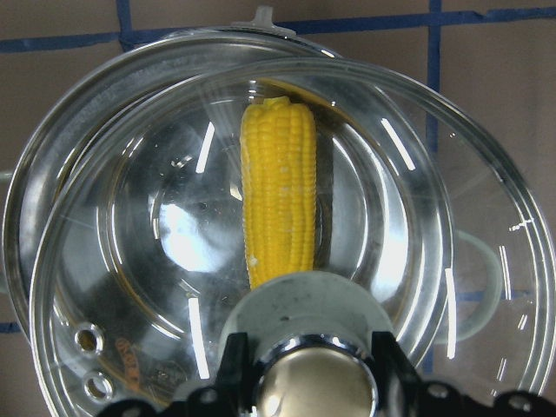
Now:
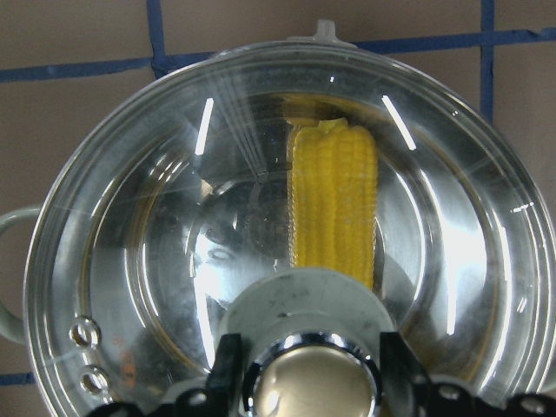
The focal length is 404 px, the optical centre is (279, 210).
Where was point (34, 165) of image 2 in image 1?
[13, 133]
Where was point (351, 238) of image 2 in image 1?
[289, 203]
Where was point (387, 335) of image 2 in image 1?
on the gripper
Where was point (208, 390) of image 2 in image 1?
on the gripper
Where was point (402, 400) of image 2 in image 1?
on the gripper
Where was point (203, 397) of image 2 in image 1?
on the gripper
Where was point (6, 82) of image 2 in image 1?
out of view
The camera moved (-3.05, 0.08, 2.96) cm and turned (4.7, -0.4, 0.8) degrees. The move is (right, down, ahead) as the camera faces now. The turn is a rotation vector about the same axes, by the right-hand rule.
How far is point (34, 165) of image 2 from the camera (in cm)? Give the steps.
In image 1: (13, 133)
Lens distortion: small
Without the rotation = (13, 133) rotated by (-4.7, 0.4, -0.8) degrees = (19, 171)
Disparity in x = 19 - 34 = -15 px
Pixels from centre = 19 - 279 = -260 px
Depth = (focal length * move right - pixels from centre * move ahead) / disparity = (404 * (-3.05) - (-260) * 2.96) / (-15) = (-1232.2 - (-769.6)) / (-15) = -462.6 / (-15) = 30.8 cm
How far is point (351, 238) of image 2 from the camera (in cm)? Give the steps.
In image 1: (289, 203)
Lens distortion: small
Without the rotation = (289, 203) rotated by (-4.7, 0.4, -0.8) degrees = (292, 236)
Disparity in x = 292 - 351 = -59 px
Pixels from centre = 292 - 279 = 13 px
Depth = (focal length * move right - pixels from centre * move ahead) / disparity = (404 * (-3.05) - 13 * 2.96) / (-59) = (-1232.2 - 38.48) / (-59) = -1270.68 / (-59) = 21.5 cm
